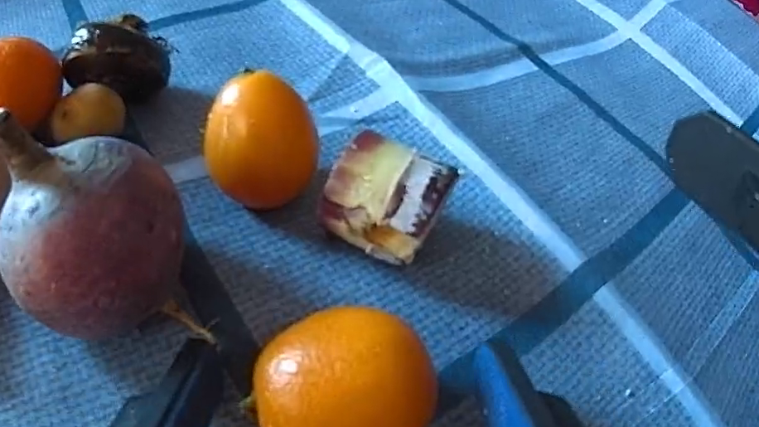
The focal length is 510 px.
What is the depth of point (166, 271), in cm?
11.6
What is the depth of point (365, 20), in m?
0.25
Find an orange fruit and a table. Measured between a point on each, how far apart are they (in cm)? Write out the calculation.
Orange fruit: at (343, 400), depth ≈ 9.4 cm
Table: at (527, 50), depth ≈ 25.6 cm
Gap in the image plane ≈ 16.3 cm
Depth gap = 25.6 - 9.4 = 16.2 cm
Straight-line distance = sqrt(gap in the image plane^2 + depth gap^2) = sqrt(16.3^2 + 16.2^2) = 23.0 cm
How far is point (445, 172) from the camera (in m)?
0.14
